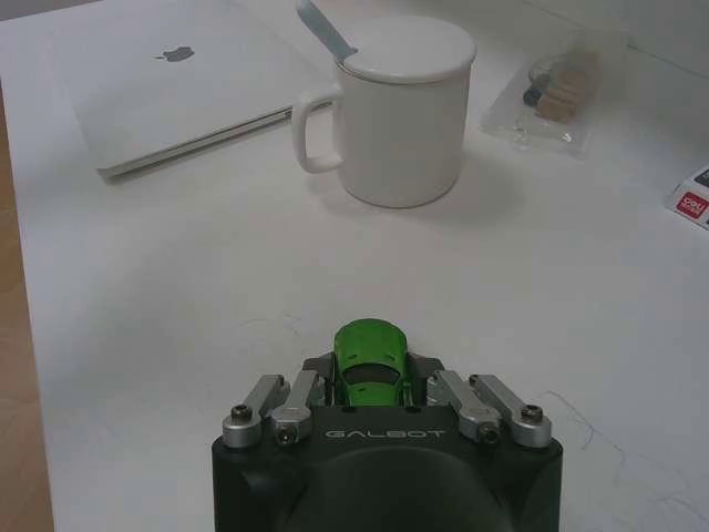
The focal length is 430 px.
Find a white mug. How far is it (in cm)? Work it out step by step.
Pixel: (400, 110)
Edges: (299, 99), (464, 119)
Span in pixels = √((464 - 299)² + (119 - 99)²) = 166 px
Physical span ≈ 10.3 cm
Distance = focal length · physical span / span in pixels = 430 · 10.3 / 166 = 26.7 cm
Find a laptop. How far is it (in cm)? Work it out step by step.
Pixel: (166, 80)
Edges: (75, 108), (281, 40)
Span in pixels = √((281 - 75)² + (108 - 40)²) = 217 px
Physical span ≈ 21.3 cm
Distance = focal length · physical span / span in pixels = 430 · 21.3 / 217 = 42.2 cm
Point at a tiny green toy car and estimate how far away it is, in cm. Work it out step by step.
Pixel: (370, 346)
Edges: (336, 363), (406, 361)
Span in pixels = √((406 - 336)² + (363 - 361)²) = 70 px
Physical span ≈ 3.1 cm
Distance = focal length · physical span / span in pixels = 430 · 3.1 / 70 = 19.0 cm
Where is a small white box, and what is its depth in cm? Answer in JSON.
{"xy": [688, 200], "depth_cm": 28.1}
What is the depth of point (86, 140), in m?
0.356
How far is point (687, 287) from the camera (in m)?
0.253
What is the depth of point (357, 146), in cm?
27.6
